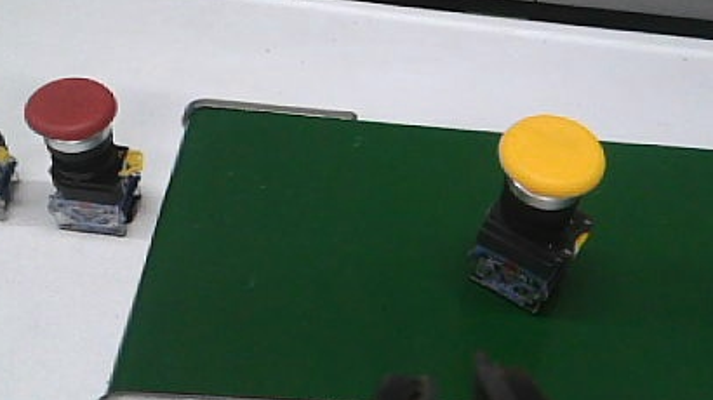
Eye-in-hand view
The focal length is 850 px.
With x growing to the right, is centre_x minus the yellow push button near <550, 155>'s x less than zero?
yes

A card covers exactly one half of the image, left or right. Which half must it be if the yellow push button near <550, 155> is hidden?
right

